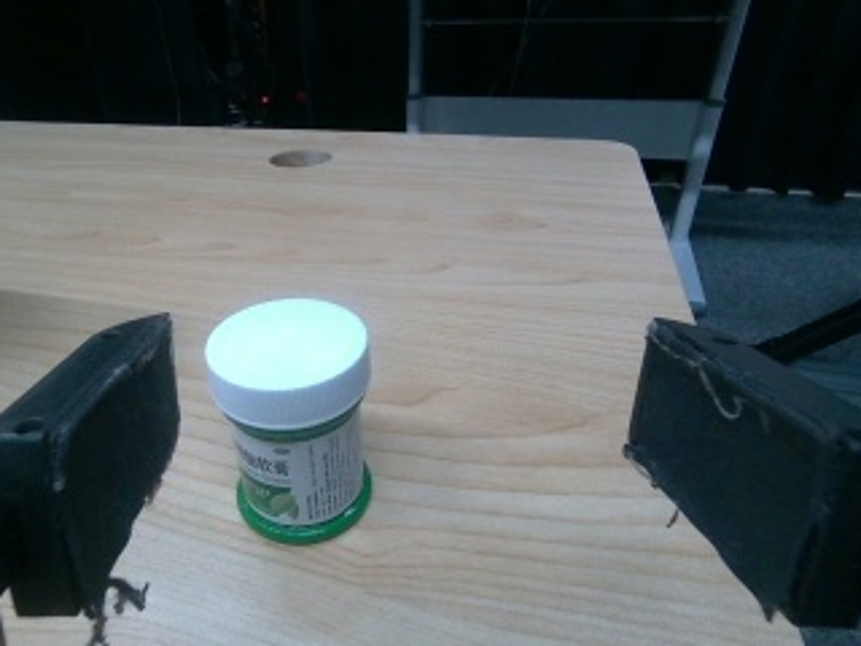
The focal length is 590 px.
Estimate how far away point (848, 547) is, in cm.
6.4
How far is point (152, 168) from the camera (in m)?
0.462
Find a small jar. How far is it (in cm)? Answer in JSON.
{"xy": [286, 348], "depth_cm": 14.2}
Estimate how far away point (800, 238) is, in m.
1.819
